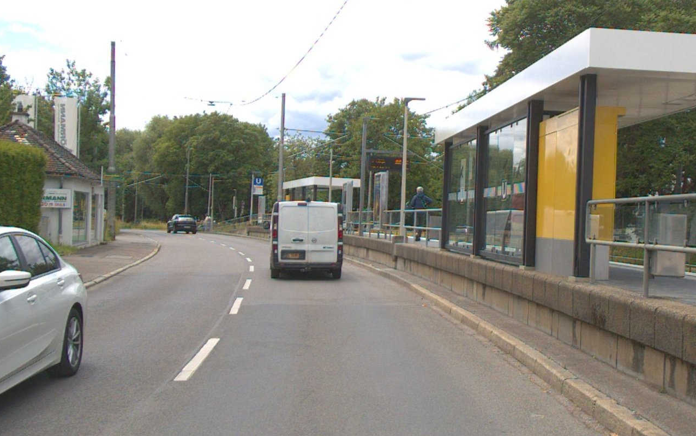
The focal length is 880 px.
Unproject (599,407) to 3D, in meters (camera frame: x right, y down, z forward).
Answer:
(2.06, 1.48, 7.12)

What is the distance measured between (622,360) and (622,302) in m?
0.61

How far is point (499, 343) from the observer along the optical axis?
36.9 ft

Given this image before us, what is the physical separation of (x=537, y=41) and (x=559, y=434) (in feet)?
131

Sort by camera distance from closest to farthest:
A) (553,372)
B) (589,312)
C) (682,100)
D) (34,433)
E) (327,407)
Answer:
(34,433)
(327,407)
(553,372)
(589,312)
(682,100)

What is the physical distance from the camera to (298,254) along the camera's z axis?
21.9 metres

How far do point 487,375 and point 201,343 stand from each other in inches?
154

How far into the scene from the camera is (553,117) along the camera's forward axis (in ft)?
41.5

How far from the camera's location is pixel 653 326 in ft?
24.5

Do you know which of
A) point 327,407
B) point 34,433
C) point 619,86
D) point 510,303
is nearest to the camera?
point 34,433

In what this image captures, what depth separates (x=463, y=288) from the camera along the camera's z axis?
1700 cm

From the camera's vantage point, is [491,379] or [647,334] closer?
[647,334]

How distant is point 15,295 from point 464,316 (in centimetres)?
797

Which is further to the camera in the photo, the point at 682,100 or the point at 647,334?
the point at 682,100

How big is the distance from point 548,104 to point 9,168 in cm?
1390

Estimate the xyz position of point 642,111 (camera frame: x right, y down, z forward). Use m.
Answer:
(4.47, -1.54, 13.13)

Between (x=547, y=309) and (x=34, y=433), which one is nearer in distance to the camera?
(x=34, y=433)

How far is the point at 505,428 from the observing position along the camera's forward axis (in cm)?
666

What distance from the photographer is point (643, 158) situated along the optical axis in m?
47.6

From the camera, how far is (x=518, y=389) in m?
8.32

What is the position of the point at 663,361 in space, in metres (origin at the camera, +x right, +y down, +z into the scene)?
(2.71, 1.18, 7.46)

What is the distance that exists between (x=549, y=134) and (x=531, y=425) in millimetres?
6036

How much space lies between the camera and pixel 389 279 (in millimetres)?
23501
